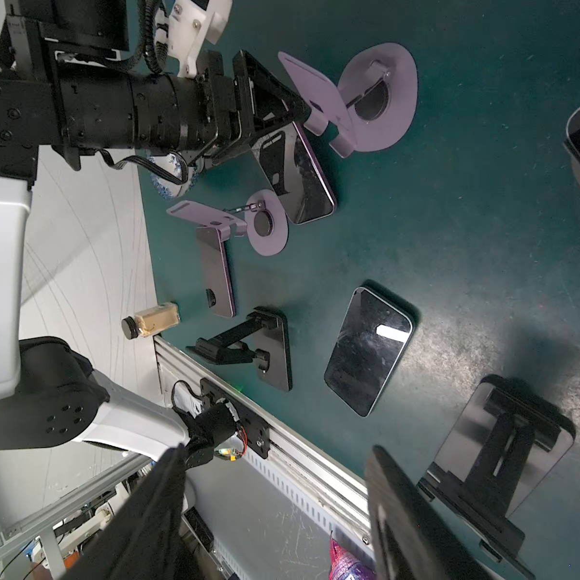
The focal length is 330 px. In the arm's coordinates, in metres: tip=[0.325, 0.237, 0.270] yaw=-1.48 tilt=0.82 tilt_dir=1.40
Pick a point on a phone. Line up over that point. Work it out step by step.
Phone: pixel (375, 333)
Spot straight below the gripper: (502, 285)
Offset right in the image ≈ -0.103 m
Offset up in the image ≈ -0.072 m
Image right, in the arm's axes = (cos(yaw), sin(yaw)) = (cos(-1.48), sin(-1.48)) = (0.091, -0.996)
Image up, in the arm's axes = (-sin(yaw), cos(yaw)) = (0.996, 0.091)
Move = offset right × image right + offset up × image up = -0.103 × (0.091, -0.996) + (-0.072) × (0.996, 0.091) = (-0.081, 0.096) m
Target = tip + move = (0.325, 0.237) + (-0.081, 0.096) = (0.244, 0.333) m
Length of the move = √((-0.081)² + 0.096²) = 0.126 m
Lined up before moving (within 0.02 m)? 0.126 ≥ 0.02, so no
